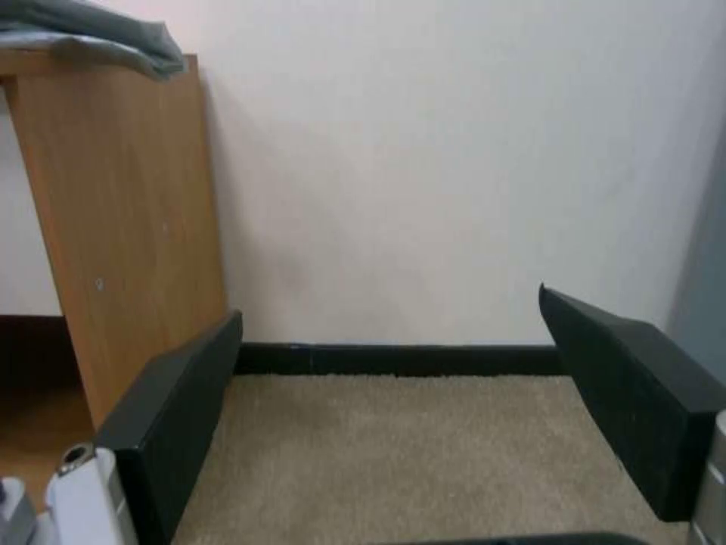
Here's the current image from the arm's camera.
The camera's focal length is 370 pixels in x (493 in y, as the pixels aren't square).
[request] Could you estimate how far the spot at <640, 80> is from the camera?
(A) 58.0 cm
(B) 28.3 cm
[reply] A
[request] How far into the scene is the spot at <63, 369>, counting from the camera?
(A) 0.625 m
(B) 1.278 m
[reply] A
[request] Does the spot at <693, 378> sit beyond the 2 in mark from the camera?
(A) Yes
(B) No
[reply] A
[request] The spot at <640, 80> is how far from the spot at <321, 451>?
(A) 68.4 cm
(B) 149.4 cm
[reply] A
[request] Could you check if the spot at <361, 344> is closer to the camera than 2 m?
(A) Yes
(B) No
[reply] A
